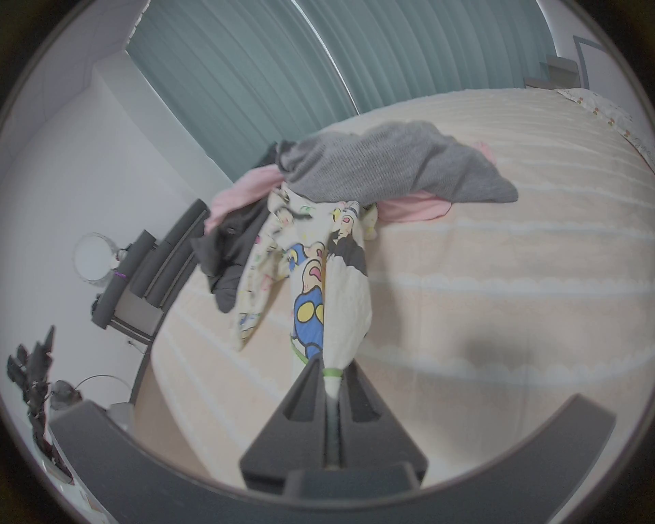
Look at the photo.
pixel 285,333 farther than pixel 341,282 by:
3.8in.
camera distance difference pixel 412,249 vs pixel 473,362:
3.4in.
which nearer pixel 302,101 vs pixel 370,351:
Pixel 370,351.
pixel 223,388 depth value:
7.2in.
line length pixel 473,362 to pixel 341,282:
4.7in.
